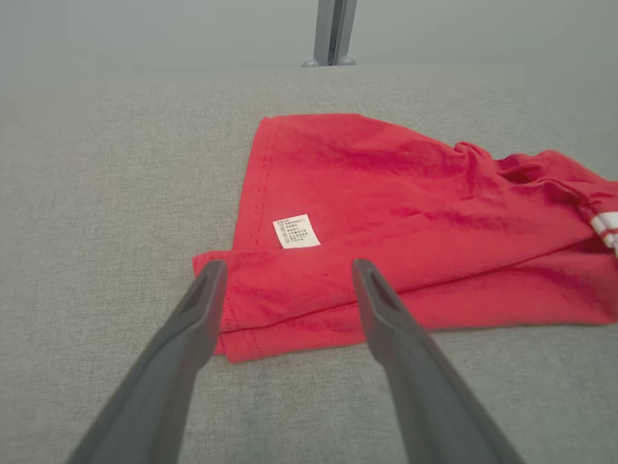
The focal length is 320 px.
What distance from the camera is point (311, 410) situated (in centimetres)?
16.3

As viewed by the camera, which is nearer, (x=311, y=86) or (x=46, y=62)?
(x=311, y=86)

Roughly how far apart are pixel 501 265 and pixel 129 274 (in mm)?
231

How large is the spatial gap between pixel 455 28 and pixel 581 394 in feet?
2.277

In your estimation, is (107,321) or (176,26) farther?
(176,26)

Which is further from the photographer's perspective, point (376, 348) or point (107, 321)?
point (107, 321)

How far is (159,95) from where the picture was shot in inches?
12.86

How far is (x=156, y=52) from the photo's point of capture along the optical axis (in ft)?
1.897

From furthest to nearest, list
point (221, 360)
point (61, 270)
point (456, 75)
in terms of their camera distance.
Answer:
point (456, 75) > point (61, 270) > point (221, 360)

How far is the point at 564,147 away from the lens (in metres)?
0.304

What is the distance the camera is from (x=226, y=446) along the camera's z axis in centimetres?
15.1

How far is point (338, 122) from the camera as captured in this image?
250 mm

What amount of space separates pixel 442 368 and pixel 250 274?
0.433 feet

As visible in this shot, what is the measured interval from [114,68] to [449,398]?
0.742m

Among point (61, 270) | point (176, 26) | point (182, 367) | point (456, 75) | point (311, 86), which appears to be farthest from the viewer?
point (176, 26)

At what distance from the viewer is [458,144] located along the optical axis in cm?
26.3

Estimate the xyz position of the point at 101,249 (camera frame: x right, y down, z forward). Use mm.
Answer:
(-139, 11, 204)

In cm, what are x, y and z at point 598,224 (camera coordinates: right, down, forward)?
(17.8, -0.5, 19.4)

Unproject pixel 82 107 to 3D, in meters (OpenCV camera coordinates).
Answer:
(-0.228, -0.126, 0.307)

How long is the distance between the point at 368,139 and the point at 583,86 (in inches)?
14.11

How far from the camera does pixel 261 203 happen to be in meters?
0.229

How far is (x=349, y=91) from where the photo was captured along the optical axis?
0.345 metres

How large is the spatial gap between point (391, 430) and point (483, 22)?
0.767 metres
